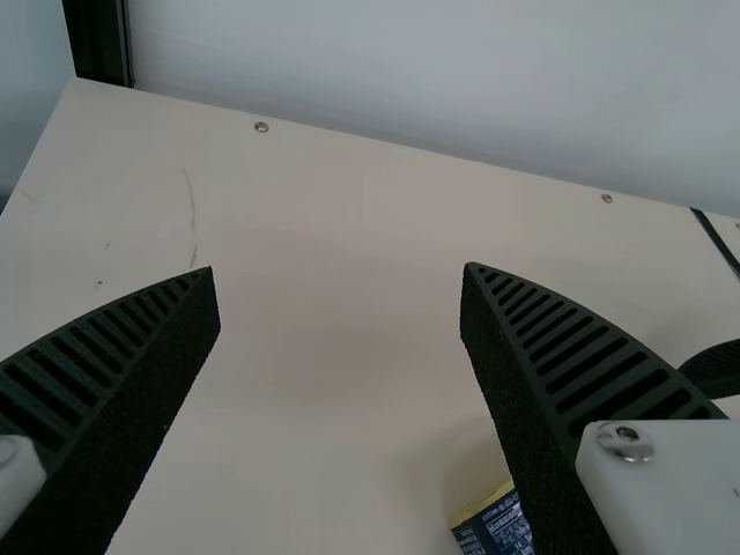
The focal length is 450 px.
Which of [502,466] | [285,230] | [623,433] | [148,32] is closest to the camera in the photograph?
[623,433]

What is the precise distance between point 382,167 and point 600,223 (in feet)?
0.94

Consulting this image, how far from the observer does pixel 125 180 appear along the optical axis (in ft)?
1.16

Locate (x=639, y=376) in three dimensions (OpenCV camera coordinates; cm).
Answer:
(5.0, 2.0, 8.3)

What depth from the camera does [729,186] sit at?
26.94 inches

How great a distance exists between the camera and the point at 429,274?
404mm

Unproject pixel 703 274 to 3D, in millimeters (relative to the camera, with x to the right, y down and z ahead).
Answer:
(417, 5, 558)

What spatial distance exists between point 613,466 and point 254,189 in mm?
370

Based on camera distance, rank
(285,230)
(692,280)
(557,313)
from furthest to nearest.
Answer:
(692,280) → (285,230) → (557,313)

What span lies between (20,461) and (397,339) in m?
0.30

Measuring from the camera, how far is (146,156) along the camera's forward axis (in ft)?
1.23

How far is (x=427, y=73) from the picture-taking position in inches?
19.07

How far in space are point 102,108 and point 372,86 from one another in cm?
26.4

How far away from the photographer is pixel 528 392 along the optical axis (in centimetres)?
8.7

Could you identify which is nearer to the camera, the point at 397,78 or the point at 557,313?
the point at 557,313

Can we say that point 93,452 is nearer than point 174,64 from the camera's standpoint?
Yes

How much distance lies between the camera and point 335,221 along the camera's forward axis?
404mm

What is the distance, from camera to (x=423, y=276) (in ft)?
1.31

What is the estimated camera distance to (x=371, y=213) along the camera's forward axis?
0.43 meters

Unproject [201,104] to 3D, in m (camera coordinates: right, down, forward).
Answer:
(-0.165, -0.162, 0.439)

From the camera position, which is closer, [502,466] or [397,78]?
[502,466]

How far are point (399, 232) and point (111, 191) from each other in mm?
241

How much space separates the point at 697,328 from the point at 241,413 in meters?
0.49
